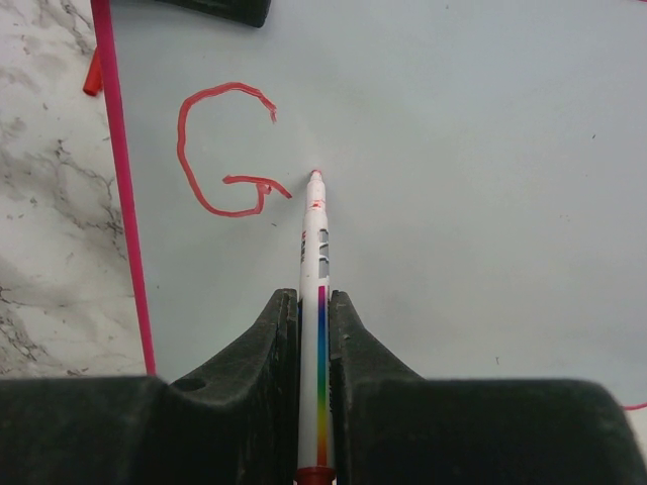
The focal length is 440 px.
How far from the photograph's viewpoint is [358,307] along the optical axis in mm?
259

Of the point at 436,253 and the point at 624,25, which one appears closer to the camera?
the point at 624,25

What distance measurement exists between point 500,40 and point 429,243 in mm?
102

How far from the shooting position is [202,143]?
187 millimetres

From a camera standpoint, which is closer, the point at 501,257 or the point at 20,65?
the point at 501,257

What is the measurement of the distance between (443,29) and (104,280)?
0.301m

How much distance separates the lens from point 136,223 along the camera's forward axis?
0.692ft

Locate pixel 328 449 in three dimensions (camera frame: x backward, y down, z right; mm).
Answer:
(-104, 49, 1)

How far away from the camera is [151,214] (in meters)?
0.208

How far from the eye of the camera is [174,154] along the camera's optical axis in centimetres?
18.9

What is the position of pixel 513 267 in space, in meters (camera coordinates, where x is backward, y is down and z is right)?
(-0.247, 0.014, 0.108)

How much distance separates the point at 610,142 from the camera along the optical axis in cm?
19.7

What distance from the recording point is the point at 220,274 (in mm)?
235

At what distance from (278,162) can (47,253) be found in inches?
9.64

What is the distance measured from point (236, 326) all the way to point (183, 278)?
0.154 feet

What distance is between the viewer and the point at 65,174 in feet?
1.162

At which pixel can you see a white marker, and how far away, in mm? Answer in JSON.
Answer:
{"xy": [313, 236], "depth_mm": 158}

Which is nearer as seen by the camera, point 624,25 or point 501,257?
point 624,25
